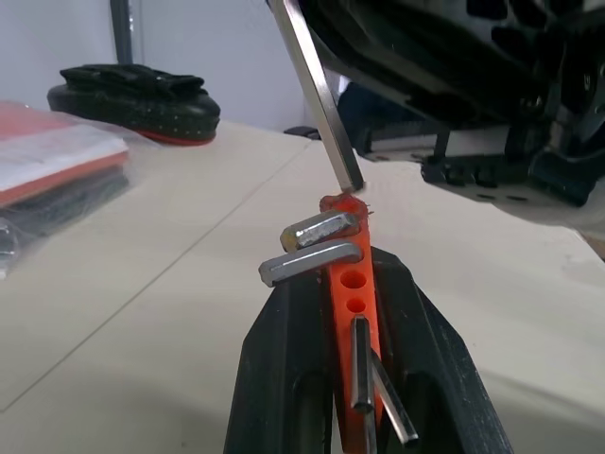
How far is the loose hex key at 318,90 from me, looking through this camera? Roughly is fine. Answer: roughly 8 centimetres
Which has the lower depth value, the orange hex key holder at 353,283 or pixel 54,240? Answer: the orange hex key holder at 353,283
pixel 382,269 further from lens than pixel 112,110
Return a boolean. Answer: false
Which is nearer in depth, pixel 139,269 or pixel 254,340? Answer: pixel 254,340
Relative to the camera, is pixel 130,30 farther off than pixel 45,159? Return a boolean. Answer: true
